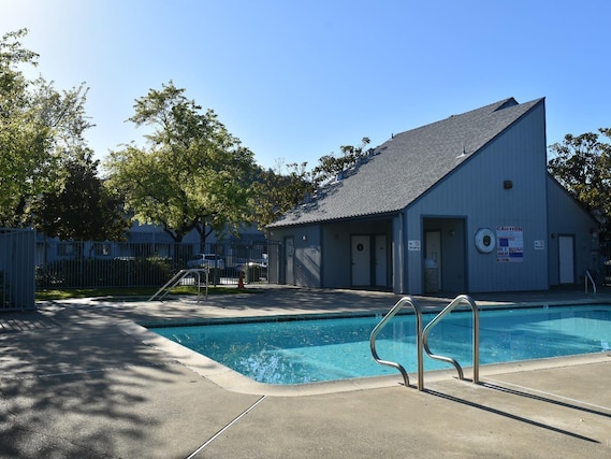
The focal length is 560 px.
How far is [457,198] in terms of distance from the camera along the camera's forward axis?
20184mm

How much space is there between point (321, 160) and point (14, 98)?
1851 centimetres

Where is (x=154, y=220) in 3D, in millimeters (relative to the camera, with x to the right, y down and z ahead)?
(-7202, -409, 26675)

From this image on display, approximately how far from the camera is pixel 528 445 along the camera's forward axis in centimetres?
415

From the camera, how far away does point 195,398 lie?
553 cm

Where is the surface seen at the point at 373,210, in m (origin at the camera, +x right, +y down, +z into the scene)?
(2.45, -0.70, 20.42)

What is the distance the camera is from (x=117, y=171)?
85.0 feet

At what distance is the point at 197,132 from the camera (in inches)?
1071

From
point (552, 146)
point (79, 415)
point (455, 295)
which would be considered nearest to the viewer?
point (79, 415)

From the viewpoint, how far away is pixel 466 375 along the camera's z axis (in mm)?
6493

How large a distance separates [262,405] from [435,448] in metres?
1.75

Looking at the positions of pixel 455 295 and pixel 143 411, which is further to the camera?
pixel 455 295

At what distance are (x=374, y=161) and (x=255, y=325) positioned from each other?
16280 millimetres

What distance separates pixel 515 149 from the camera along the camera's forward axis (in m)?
21.4

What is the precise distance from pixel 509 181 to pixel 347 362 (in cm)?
1439

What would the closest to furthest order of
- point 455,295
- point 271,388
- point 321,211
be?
point 271,388 → point 455,295 → point 321,211

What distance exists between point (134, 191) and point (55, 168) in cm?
539

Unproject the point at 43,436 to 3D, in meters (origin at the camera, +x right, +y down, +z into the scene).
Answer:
(-2.03, 1.60, 4.33)

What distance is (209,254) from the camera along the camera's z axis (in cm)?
2547

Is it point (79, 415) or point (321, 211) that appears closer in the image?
point (79, 415)

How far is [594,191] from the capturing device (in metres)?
24.8

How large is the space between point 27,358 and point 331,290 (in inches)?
610

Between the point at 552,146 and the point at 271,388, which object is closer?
the point at 271,388
